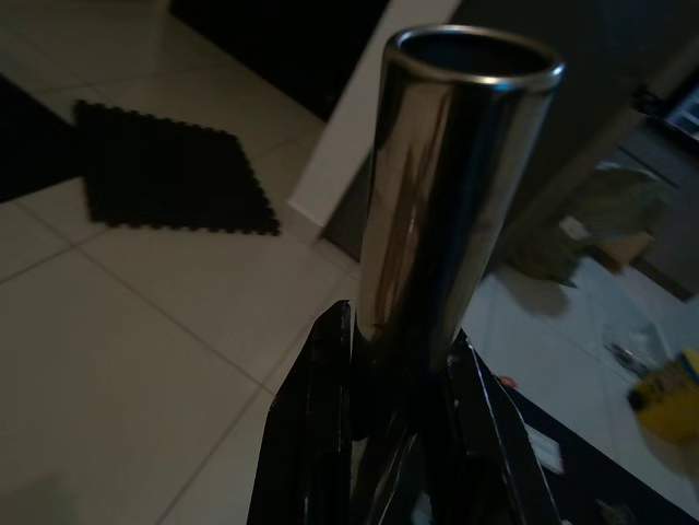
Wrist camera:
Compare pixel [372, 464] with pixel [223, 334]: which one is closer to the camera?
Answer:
Pixel [372, 464].
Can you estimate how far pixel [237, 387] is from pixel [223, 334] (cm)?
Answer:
About 12.2 cm.
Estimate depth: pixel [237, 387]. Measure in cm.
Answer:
About 86.5 cm.
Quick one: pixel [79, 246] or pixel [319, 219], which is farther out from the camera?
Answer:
Pixel [319, 219].
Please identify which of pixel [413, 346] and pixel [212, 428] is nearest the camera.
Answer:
Pixel [413, 346].
